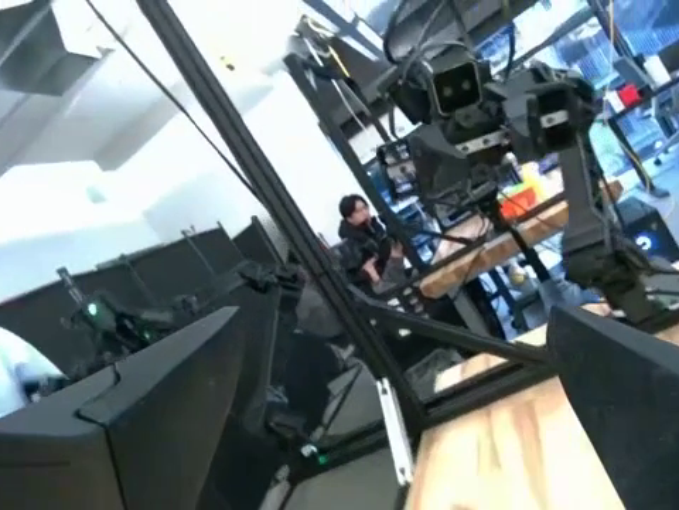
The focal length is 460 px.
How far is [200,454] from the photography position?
0.086 meters

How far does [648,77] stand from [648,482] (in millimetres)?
4590

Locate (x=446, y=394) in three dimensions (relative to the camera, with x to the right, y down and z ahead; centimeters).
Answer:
(17.5, 22.7, 74.5)

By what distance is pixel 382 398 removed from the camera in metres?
0.709

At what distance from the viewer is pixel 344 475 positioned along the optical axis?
2.478 ft

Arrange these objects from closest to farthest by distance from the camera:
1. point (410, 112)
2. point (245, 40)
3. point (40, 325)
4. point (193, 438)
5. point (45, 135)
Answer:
point (193, 438) → point (410, 112) → point (40, 325) → point (245, 40) → point (45, 135)

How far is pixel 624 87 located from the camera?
373.2 cm

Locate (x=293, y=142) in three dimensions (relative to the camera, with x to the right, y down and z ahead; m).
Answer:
(-0.358, -0.889, 3.667)

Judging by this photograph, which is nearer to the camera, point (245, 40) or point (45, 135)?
point (245, 40)

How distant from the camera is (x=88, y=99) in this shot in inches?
142.72

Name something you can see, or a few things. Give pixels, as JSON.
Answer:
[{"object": "person", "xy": [358, 225]}]

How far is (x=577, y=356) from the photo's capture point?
0.306ft

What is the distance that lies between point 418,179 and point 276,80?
3.469 m

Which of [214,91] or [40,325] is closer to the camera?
[214,91]

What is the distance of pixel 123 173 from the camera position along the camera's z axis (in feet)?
14.578

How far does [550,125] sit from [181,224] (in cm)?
433.4

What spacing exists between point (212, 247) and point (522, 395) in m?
3.329

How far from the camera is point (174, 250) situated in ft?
11.359
